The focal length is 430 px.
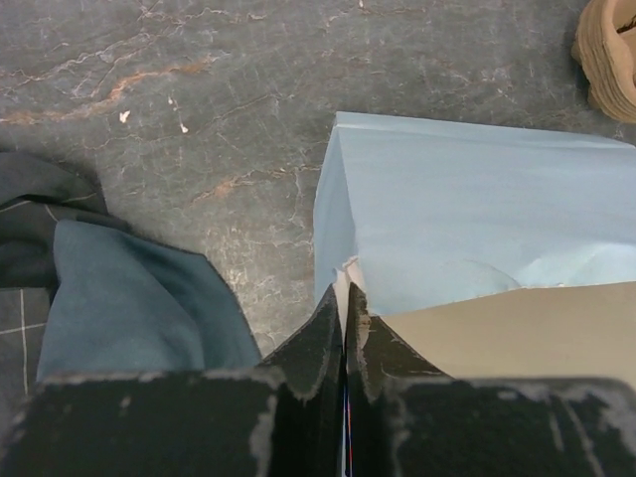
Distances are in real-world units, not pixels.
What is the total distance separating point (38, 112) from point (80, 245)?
126 mm

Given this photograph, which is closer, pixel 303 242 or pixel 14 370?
pixel 14 370

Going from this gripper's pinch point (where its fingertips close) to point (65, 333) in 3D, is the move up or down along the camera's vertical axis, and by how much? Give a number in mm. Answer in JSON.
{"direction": "down", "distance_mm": 42}

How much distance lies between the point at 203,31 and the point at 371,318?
1.074 feet

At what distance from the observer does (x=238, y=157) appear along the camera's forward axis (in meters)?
0.362

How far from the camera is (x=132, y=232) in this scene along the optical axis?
365 millimetres

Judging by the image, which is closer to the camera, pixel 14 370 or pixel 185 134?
pixel 14 370

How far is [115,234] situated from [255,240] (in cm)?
10.5

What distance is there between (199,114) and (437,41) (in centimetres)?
20.9

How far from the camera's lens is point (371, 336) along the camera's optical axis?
96mm

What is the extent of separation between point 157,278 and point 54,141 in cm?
14.2

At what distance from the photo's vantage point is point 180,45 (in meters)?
0.356

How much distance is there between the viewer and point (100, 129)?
35.9cm

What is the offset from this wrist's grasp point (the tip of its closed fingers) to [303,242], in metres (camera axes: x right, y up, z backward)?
(-0.021, 0.015, -0.218)

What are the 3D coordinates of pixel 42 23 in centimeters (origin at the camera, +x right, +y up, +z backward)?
(-21.6, 16.9, -35.4)

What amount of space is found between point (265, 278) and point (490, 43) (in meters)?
0.279

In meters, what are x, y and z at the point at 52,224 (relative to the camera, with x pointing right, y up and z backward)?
(-0.203, 0.011, -0.344)

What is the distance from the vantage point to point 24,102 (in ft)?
1.173

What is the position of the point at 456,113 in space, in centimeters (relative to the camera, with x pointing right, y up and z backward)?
(11.9, 10.7, -36.0)

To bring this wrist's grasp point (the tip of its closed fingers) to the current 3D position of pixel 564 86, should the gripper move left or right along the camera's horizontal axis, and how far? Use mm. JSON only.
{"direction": "right", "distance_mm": 207}

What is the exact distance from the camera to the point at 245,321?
36.9 centimetres

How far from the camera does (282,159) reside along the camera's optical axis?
362 millimetres

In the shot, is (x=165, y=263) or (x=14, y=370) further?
(x=165, y=263)

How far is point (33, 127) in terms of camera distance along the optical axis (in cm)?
35.9

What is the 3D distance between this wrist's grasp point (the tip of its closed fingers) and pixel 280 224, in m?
0.222
